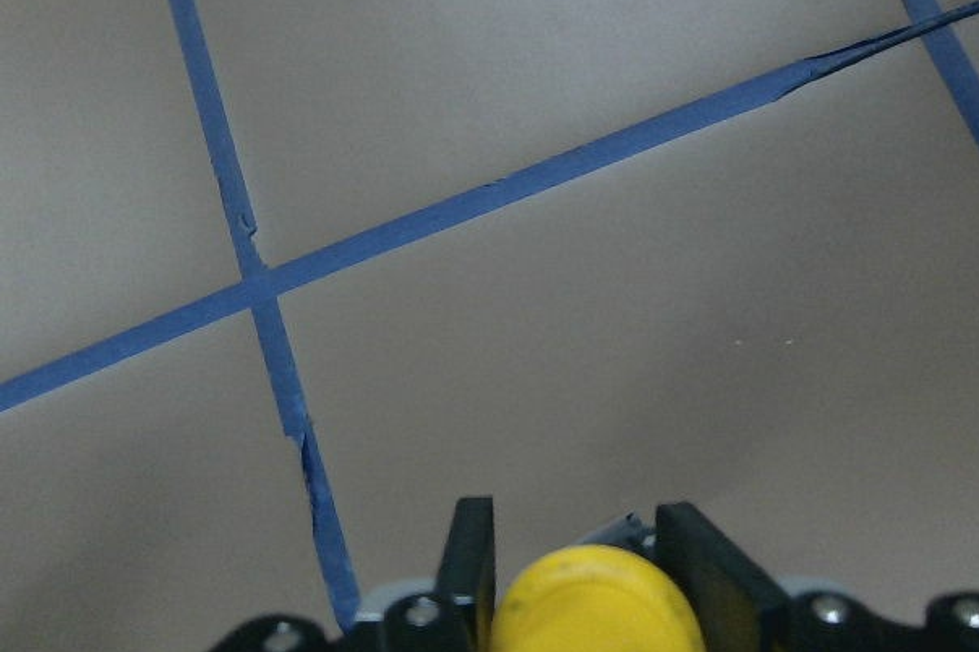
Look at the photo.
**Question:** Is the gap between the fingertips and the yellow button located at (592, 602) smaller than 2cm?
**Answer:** no

